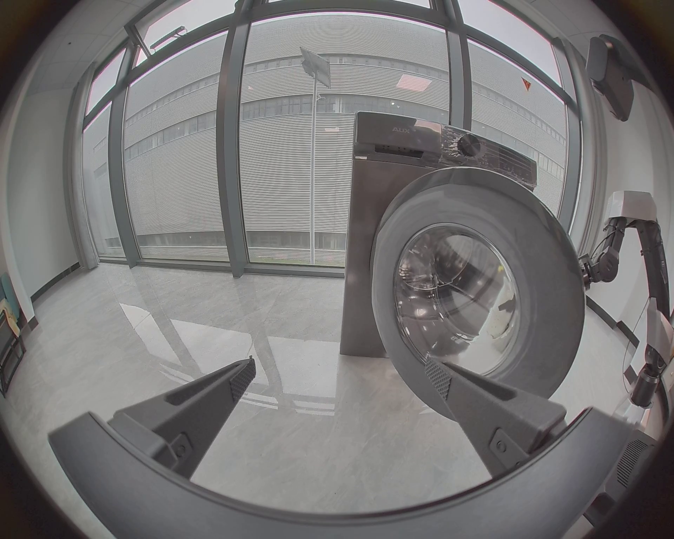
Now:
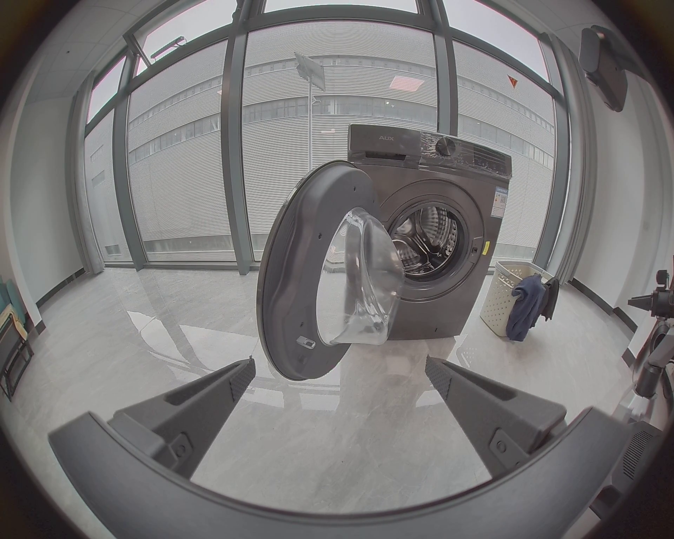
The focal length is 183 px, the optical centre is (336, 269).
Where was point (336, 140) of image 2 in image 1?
[340, 139]
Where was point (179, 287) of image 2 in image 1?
[171, 287]
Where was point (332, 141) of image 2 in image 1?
[336, 139]
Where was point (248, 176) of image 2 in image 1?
[247, 173]
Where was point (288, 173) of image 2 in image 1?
[288, 171]
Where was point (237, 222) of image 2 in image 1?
[233, 221]
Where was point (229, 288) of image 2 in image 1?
[222, 291]
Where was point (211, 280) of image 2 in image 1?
[204, 281]
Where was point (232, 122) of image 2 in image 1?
[231, 114]
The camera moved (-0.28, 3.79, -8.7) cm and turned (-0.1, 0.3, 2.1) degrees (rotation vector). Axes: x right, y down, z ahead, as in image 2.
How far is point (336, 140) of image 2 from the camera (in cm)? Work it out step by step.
Same point in image 1: (340, 139)
Lens distortion: too large to triangulate
Depth by eye ≈ 106.0 cm
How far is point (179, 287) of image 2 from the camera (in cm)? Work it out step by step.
Same point in image 1: (171, 287)
Lens distortion: too large to triangulate
Depth by eye ≈ 115.5 cm
